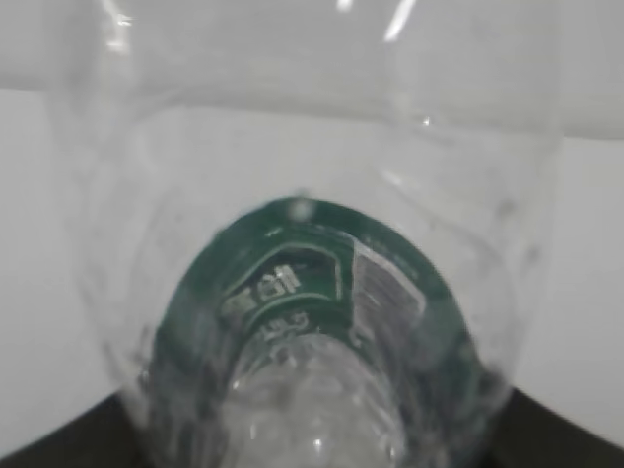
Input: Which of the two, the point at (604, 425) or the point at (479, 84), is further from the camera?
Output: the point at (479, 84)
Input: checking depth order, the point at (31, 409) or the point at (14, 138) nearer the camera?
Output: the point at (31, 409)
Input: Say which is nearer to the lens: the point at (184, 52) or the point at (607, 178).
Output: the point at (607, 178)
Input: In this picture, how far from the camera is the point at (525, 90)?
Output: approx. 33.7 cm
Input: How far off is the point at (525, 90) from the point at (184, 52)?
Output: approx. 24.5 cm
